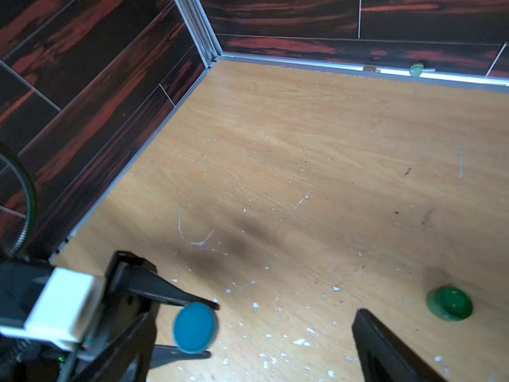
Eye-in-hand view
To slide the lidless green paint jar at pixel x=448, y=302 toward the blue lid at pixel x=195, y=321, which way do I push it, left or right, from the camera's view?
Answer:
left
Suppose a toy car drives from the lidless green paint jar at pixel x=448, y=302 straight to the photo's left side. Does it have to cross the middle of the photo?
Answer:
yes
